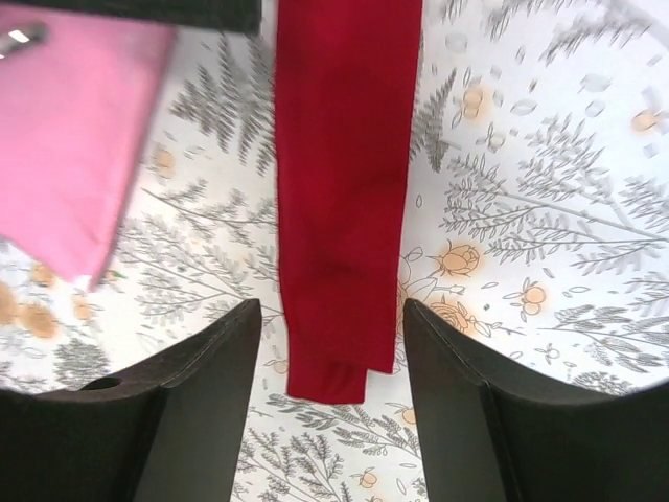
The real-world distance between the point at (626, 225) and the point at (404, 82) is approximately 5.2 in.
Comparing how far the point at (148, 396) and the point at (626, 225) are from the camera, the farther is the point at (626, 225).
The point at (491, 123) sits 8.0 in from the camera.
Depth-wise, of the point at (404, 82) and the point at (150, 149), the nearer is the point at (404, 82).
